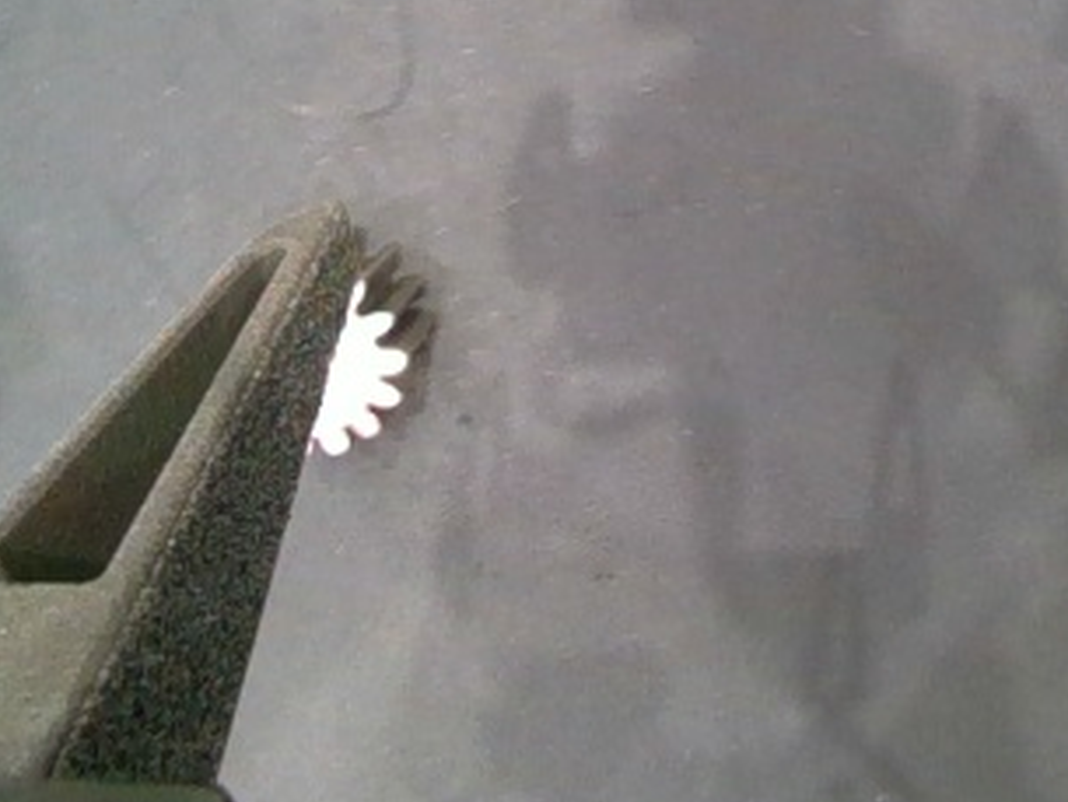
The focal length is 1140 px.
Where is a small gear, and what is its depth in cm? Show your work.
Location: (390, 320)
Edges: (352, 444), (403, 273)
Apparent size = sqrt((403 - 352)^2 + (444 - 273)^2) = 178 px
Physical size: about 4.4 cm
Distance from the camera = focal length * physical size / apparent size = 1140 * 4.4 / 178 = 28.2 cm
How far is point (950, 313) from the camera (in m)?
0.28
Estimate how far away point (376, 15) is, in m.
0.27
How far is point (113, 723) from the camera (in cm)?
7.2
